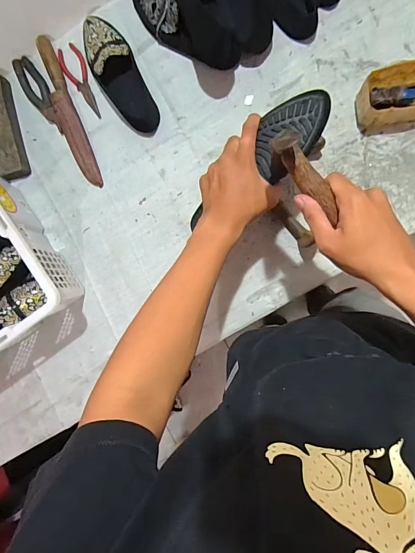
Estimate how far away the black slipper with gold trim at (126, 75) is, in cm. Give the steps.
Edge pixels: (91, 15), (146, 136)
Actual span across the line of sight ≈ 25.0 cm
Span in the image = sqrt((146 - 91)^2 + (136 - 15)^2) = 133 px
Focal length ≈ 340 px
Distance from the camera = focal length * actual span / span in the image = 340 * 25.0 / 133 = 63.9 cm
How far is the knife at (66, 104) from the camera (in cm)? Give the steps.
Edge pixels: (38, 36), (95, 186)
Actual span across the line of sight ≈ 31.0 cm
Span in the image = sqrt((95 - 38)^2 + (186 - 36)^2) = 160 px
Distance from the camera = focal length * actual span / span in the image = 340 * 31.0 / 160 = 65.9 cm
